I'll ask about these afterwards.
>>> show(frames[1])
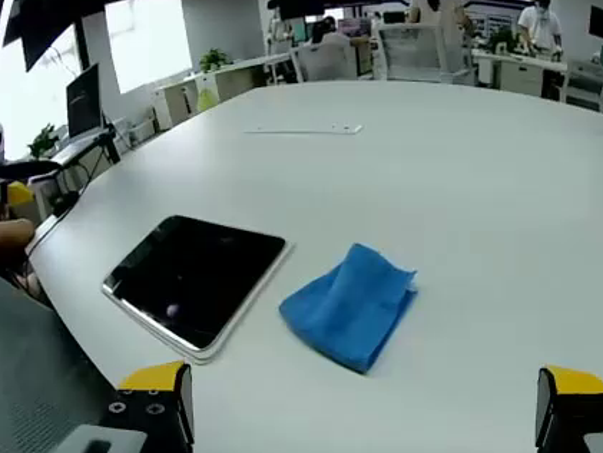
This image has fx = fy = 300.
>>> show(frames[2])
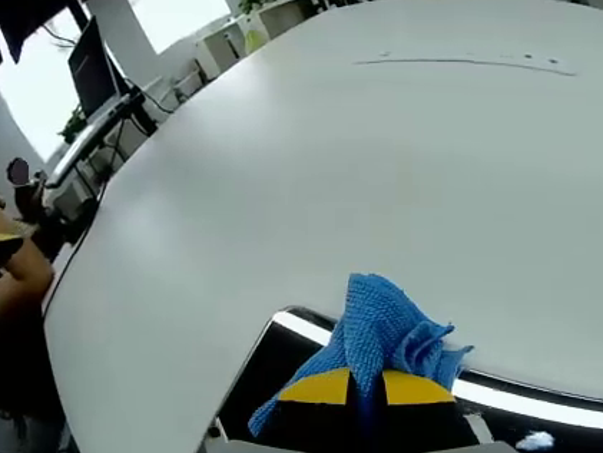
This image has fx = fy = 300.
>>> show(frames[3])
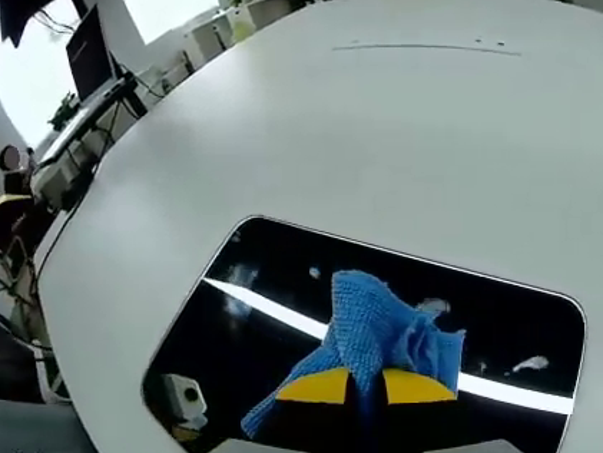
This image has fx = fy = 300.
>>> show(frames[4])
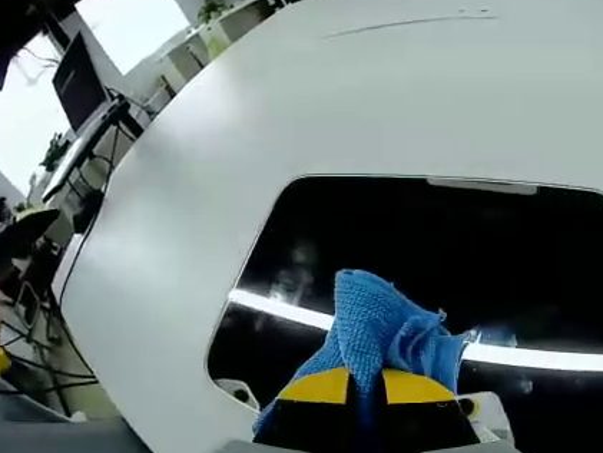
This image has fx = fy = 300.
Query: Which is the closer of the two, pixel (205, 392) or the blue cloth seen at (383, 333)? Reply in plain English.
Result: Of the two, pixel (205, 392) and the blue cloth seen at (383, 333), the one nearest the camera is the blue cloth seen at (383, 333).
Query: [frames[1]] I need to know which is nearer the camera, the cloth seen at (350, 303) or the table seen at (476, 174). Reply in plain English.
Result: In the comparison between the cloth seen at (350, 303) and the table seen at (476, 174), the closer to the camera is the cloth.
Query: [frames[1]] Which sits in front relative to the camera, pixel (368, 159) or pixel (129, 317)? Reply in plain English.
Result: Between pixel (129, 317) and pixel (368, 159), the nearer to the camera turns out to be pixel (129, 317).
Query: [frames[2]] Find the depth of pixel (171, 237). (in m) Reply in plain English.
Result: From where the picture was taken, pixel (171, 237) is about 0.282 metres away.
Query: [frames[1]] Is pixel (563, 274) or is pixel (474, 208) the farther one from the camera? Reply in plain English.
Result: From the camera's viewpoint, the farther of pixel (563, 274) and pixel (474, 208) is pixel (474, 208).
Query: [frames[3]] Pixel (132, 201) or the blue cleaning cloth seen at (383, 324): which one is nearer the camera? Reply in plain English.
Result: Measured from the camera, the closer of pixel (132, 201) and the blue cleaning cloth seen at (383, 324) is the blue cleaning cloth seen at (383, 324).
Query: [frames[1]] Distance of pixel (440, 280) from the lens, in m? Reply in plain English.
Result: The depth of pixel (440, 280) is 0.250 metres.
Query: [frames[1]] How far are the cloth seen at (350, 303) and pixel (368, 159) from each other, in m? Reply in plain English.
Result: Measured in 3D, the distance from the cloth seen at (350, 303) to pixel (368, 159) is 0.307 metres.
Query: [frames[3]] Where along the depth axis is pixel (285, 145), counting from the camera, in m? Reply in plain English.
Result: Pixel (285, 145) sits 0.279 metres from the camera.
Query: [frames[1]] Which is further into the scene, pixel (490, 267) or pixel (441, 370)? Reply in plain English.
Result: Between pixel (490, 267) and pixel (441, 370), the object deeper in the scene is pixel (490, 267).
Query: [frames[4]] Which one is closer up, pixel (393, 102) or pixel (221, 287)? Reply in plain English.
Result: Between pixel (393, 102) and pixel (221, 287), the one closer to the camera is pixel (221, 287).
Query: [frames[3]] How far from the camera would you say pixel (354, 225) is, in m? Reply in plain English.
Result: Measured from the camera, pixel (354, 225) is 0.187 metres away.
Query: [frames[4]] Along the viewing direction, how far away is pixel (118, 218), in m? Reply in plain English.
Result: The photo places pixel (118, 218) at a depth of 0.405 metres.
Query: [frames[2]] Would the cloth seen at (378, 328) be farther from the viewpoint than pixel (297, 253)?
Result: Nope.
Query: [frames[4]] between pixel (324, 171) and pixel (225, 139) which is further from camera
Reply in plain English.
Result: Between pixel (324, 171) and pixel (225, 139), the greater distance from the camera belongs to pixel (225, 139).
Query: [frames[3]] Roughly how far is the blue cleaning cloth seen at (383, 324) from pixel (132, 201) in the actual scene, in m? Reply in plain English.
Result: distance from the blue cleaning cloth seen at (383, 324) to pixel (132, 201) is roughly 0.353 metres
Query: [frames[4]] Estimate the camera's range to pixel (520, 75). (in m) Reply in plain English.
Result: Pixel (520, 75) appears at a camera distance of 0.197 metres.
